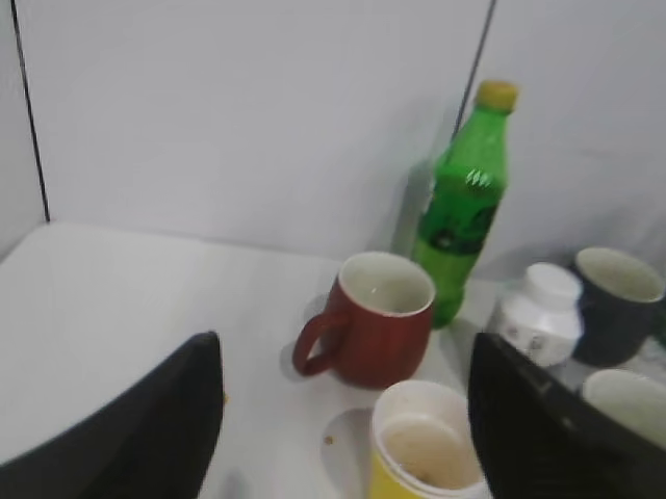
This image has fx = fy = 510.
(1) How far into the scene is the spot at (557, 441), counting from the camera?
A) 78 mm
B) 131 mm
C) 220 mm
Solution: A
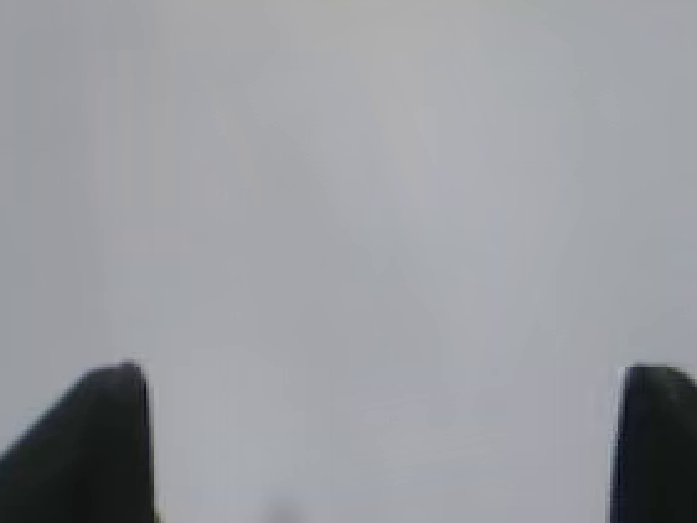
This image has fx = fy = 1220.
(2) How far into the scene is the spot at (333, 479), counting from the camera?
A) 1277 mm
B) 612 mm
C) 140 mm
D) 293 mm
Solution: D
